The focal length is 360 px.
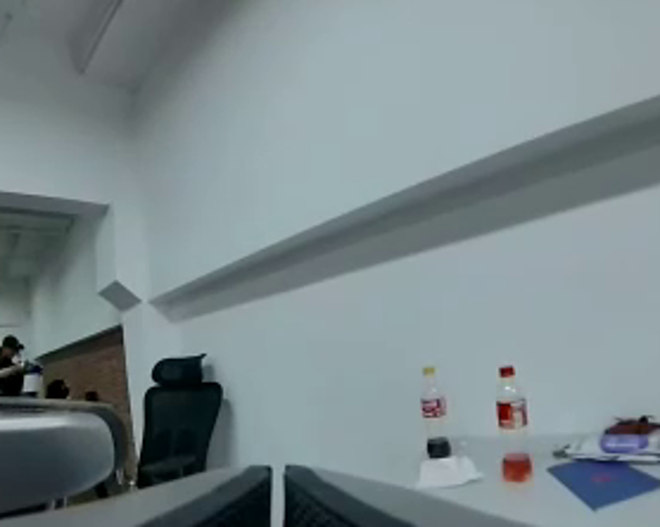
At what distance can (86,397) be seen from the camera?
121.46 inches

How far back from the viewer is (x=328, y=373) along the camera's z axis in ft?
4.155

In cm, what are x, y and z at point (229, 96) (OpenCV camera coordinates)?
(-43.0, -75.7, 150.2)

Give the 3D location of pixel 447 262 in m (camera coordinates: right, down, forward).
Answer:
(0.340, -0.006, 1.037)

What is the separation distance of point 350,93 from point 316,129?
0.159m

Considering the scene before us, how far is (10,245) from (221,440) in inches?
170.98

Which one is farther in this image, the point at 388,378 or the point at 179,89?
the point at 179,89

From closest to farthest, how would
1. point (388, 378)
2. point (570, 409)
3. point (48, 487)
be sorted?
point (48, 487) → point (570, 409) → point (388, 378)

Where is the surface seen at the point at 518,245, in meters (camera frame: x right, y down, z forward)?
(0.495, -0.052, 0.915)

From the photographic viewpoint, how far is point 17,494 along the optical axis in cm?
6.6

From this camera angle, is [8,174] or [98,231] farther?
[98,231]

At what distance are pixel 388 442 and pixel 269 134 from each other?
1.178 m

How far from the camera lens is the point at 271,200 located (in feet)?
4.268

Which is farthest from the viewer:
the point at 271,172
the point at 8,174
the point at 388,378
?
the point at 8,174

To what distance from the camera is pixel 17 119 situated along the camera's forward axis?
5.116 feet

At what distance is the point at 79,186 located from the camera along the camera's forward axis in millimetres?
1811

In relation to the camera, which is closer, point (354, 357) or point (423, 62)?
point (423, 62)

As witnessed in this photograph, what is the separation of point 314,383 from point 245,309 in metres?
0.482

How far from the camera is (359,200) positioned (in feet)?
3.513

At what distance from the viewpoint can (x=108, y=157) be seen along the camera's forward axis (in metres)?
1.990

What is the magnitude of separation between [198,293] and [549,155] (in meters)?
1.618

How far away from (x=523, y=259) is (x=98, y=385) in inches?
139.97

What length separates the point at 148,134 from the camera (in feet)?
6.553
